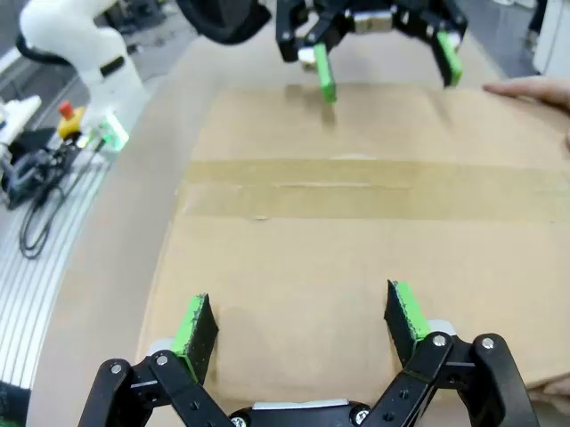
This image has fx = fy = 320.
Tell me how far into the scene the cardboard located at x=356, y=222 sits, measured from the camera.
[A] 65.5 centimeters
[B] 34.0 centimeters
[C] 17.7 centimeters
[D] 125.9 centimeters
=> C
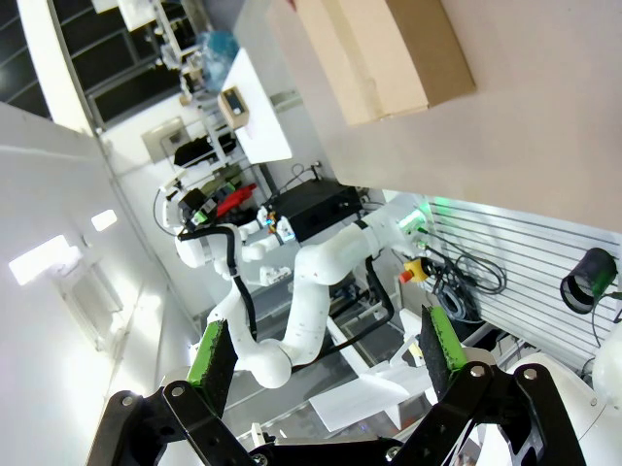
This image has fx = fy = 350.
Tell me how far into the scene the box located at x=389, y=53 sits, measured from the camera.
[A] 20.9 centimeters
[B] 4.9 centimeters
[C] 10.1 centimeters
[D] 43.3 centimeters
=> D
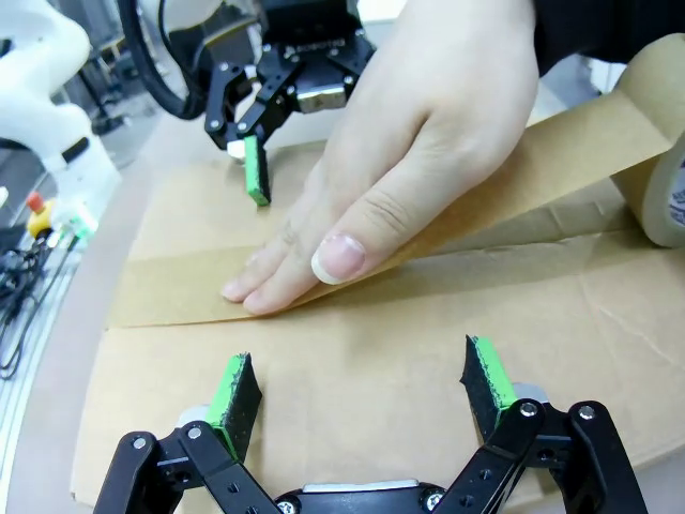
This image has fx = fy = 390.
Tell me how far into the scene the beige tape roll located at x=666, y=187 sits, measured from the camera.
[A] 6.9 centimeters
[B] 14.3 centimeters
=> B
